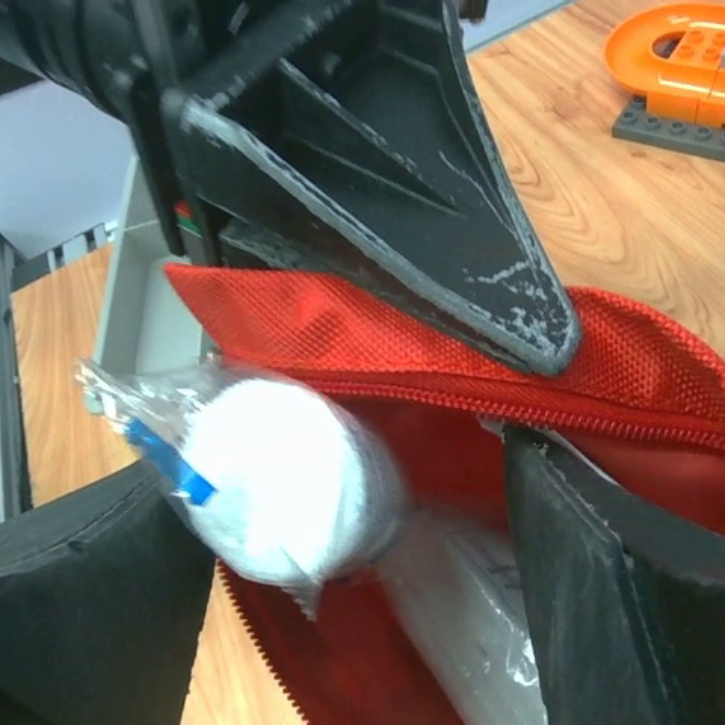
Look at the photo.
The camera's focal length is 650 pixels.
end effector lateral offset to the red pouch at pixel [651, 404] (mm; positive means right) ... 52
